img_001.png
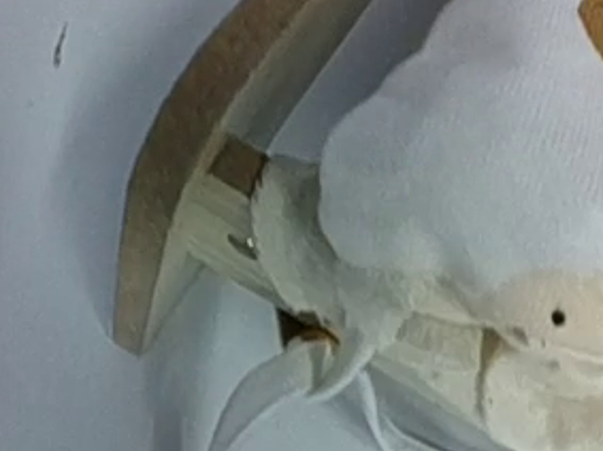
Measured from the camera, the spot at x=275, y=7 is 0.165 metres away.
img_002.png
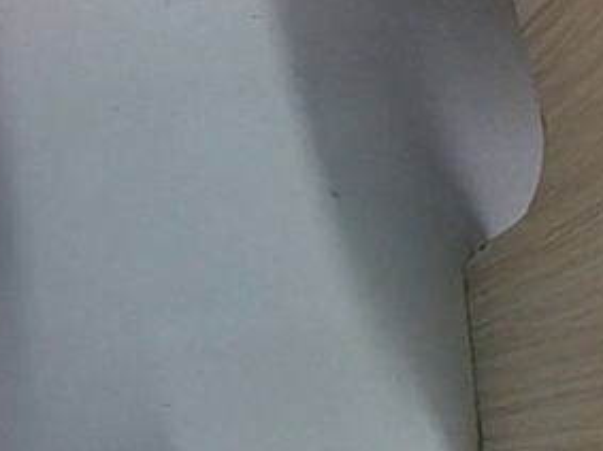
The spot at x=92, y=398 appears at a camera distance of 0.168 metres.
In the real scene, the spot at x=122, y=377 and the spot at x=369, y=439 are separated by 0.065 metres, point to point.
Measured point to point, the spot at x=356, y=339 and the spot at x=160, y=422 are 0.055 metres apart.
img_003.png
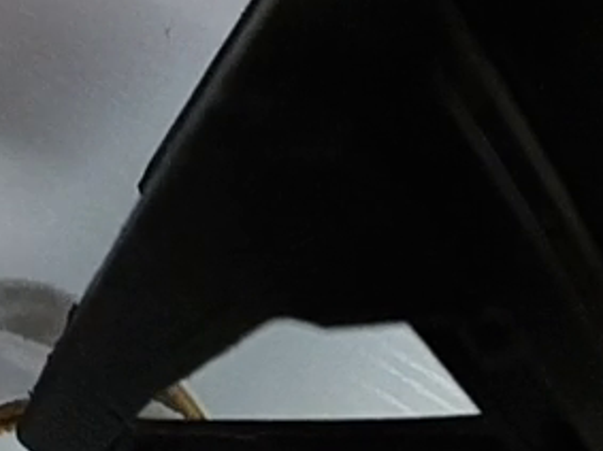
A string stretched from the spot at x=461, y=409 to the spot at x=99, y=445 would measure 0.103 metres.
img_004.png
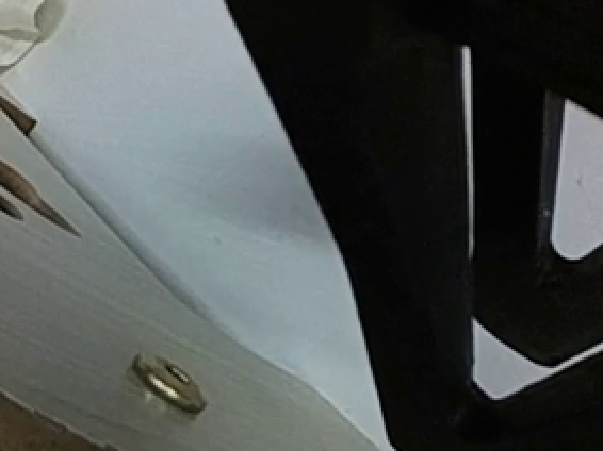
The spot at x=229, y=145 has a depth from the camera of 0.274 metres.
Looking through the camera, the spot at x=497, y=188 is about 0.099 metres away.
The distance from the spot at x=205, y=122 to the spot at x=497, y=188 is 0.204 metres.
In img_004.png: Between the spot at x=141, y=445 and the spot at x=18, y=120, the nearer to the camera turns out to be the spot at x=141, y=445.
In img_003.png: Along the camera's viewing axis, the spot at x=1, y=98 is 0.162 metres out.
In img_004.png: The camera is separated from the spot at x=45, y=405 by 0.064 metres.
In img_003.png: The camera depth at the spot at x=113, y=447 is 0.082 metres.
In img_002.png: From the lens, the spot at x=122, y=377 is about 0.171 metres away.
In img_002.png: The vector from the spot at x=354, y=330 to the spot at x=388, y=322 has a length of 0.010 metres.
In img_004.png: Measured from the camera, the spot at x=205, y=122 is 0.289 metres away.
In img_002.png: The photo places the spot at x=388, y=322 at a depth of 0.191 metres.
